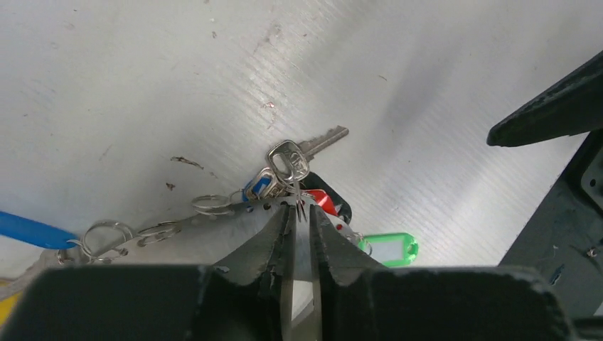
To drag the green-tagged key near (392, 249) away from the centre of the photo, which way should it be pulled, left or right?
Answer:
right
With pixel columns counted from the left edge, is the centre column minus the green-tagged key near (392, 249)'s column positive or negative?
Answer:
negative
